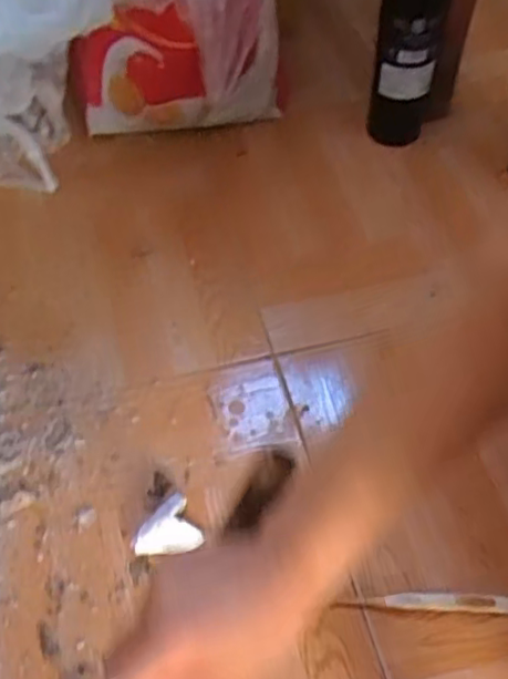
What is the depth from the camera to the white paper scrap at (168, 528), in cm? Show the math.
Edge pixels: (135, 555), (196, 525)
Actual size across the view ≈ 6.0 cm
Size in the image = sqrt((196 - 135)^2 + (555 - 525)^2) = 68 px
Focal length ≈ 690 px
Distance from the camera = focal length * actual size / size in the image = 690 * 6.0 / 68 = 60.9 cm
